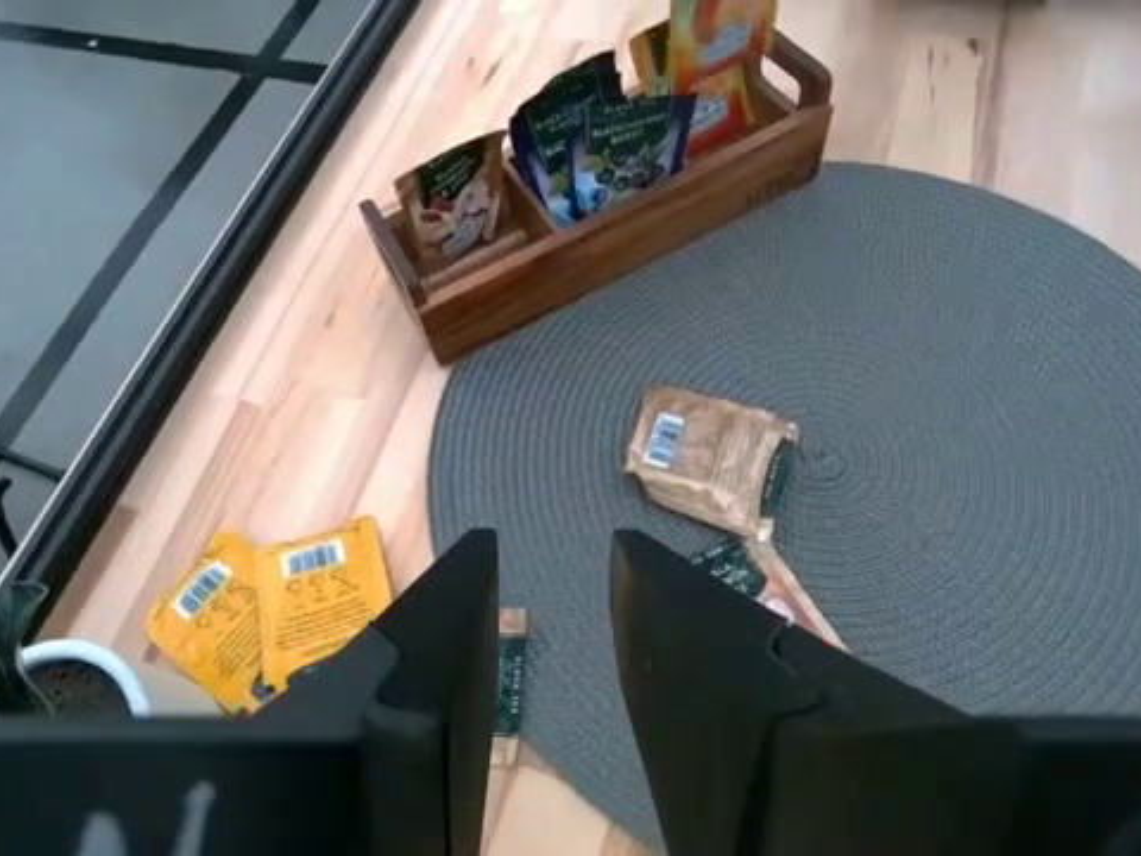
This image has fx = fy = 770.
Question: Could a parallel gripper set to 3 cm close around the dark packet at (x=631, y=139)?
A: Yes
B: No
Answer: B

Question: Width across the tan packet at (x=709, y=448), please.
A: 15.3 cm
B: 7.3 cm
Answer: B

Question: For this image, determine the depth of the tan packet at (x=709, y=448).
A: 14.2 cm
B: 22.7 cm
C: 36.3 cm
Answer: C

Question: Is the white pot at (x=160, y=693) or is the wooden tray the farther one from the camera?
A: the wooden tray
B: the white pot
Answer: A

